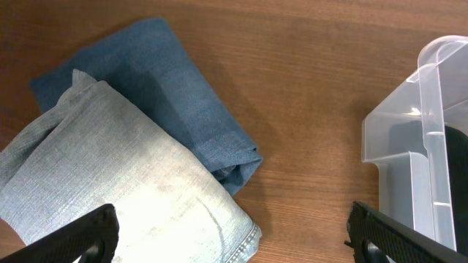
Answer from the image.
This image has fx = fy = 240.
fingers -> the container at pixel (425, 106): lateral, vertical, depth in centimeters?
14.5 cm right / 1.2 cm up / 9.8 cm forward

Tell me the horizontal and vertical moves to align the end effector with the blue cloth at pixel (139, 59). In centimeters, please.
11.6 cm left / 2.5 cm up

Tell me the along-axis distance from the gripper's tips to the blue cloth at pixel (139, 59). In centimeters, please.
Approximately 22.6 cm

